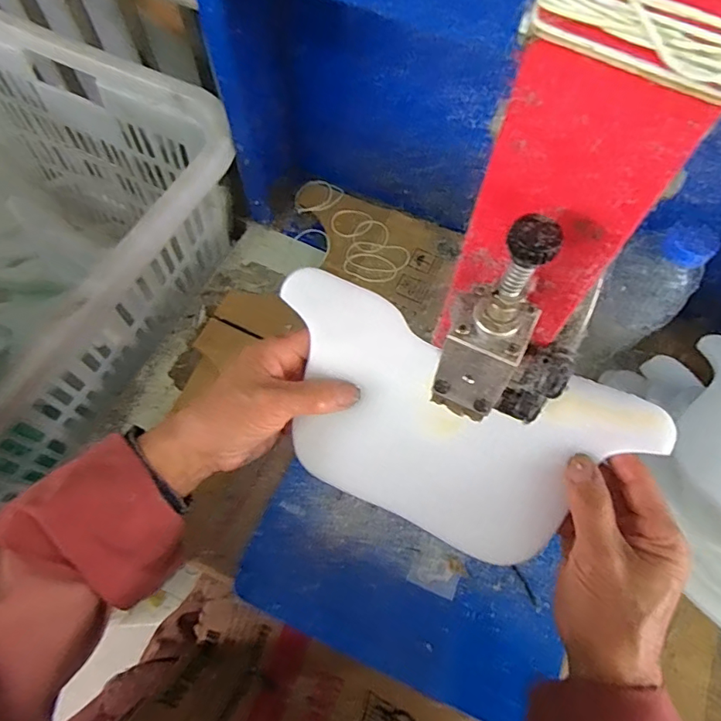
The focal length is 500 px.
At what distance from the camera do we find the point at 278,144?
0.608 m

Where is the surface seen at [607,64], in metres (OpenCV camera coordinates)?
(0.070, -0.084, 0.140)

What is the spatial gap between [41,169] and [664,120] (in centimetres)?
100.0

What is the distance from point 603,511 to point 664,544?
0.036 m

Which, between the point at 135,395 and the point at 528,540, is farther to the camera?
the point at 135,395

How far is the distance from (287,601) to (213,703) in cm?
10.4

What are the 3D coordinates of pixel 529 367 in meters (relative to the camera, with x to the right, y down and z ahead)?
(0.085, 0.004, 0.250)

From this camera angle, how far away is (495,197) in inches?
7.81

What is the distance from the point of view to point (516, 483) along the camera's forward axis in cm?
33.3

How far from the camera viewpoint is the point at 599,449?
1.043 feet

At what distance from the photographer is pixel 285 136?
611 mm

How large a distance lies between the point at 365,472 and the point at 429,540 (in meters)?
0.179

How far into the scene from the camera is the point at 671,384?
0.466m

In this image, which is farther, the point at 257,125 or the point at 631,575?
the point at 257,125

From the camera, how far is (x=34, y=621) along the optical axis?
0.289m

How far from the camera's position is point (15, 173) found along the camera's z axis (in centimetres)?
84.8

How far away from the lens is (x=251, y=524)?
1.613ft

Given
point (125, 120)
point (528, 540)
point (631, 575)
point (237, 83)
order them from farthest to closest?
point (125, 120)
point (237, 83)
point (528, 540)
point (631, 575)

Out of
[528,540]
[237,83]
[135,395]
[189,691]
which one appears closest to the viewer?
[528,540]

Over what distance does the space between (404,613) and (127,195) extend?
2.581 feet

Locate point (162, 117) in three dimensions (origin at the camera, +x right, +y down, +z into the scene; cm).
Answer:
(-25.1, -30.9, 62.9)

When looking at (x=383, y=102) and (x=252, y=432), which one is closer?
(x=252, y=432)

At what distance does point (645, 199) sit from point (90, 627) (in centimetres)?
39.4
